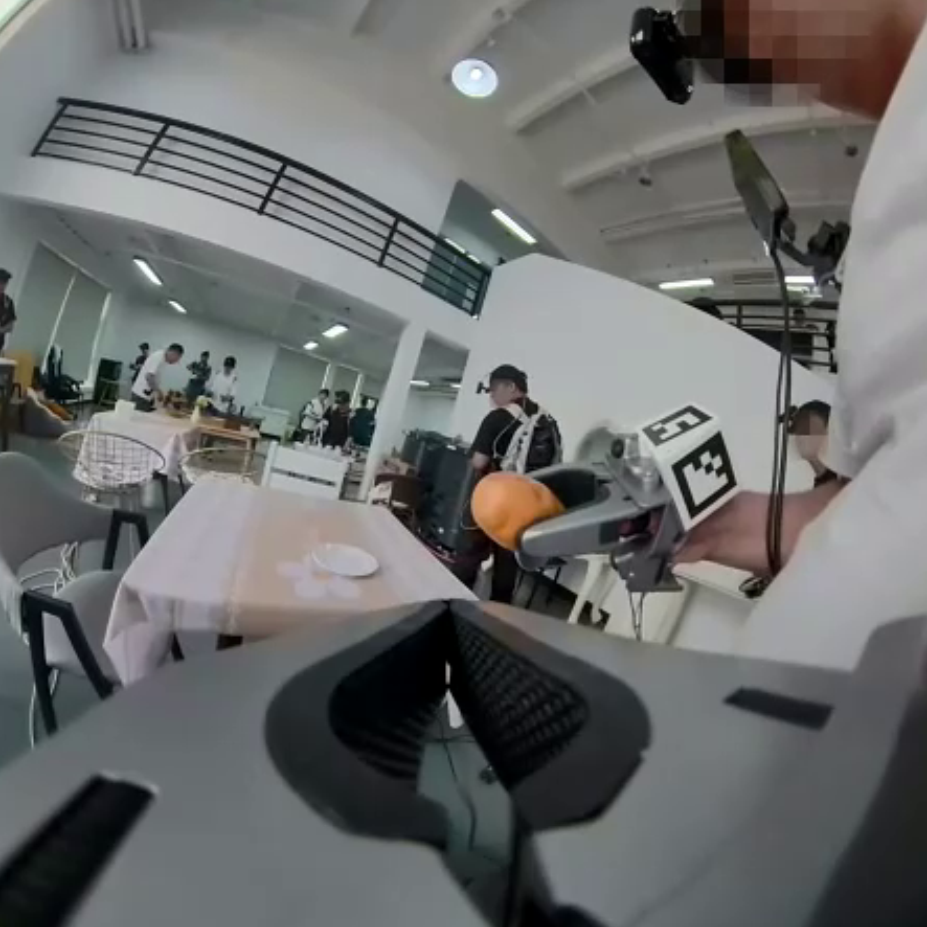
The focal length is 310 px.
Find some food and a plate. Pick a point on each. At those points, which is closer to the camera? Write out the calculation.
Food: at (507, 501), depth ~ 24.1 cm
Plate: at (346, 559), depth ~ 69.8 cm
Compare the depths: 24.1 < 69.8
Answer: food
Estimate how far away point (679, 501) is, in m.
0.199
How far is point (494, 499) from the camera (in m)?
0.244
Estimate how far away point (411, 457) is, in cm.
351.4
